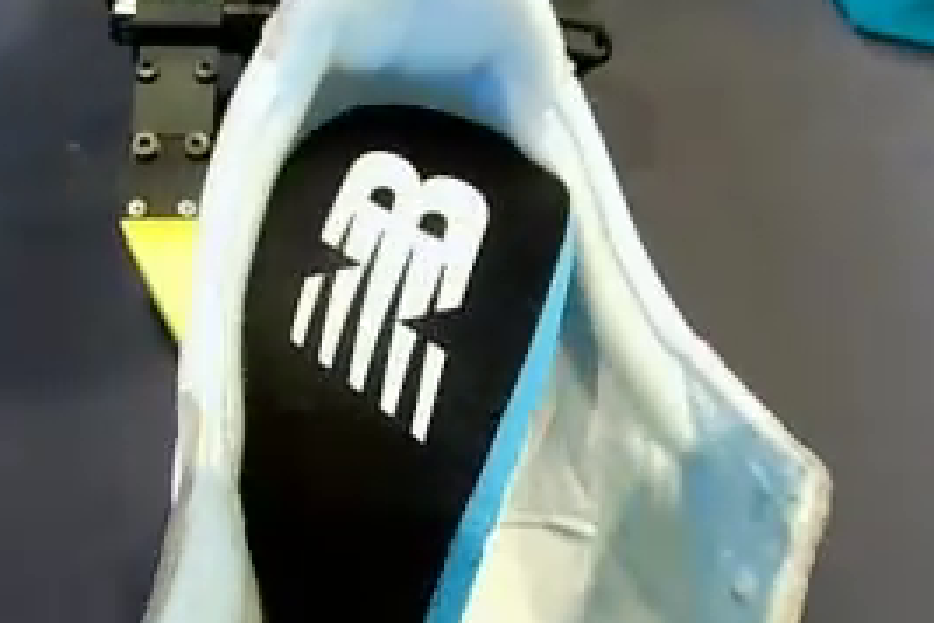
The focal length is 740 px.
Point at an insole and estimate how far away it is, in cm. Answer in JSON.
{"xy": [411, 267], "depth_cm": 11.9}
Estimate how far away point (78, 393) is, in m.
0.19
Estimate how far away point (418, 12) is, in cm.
11.7
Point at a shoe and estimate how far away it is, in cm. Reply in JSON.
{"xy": [467, 439], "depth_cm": 11.2}
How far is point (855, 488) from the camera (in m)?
0.22
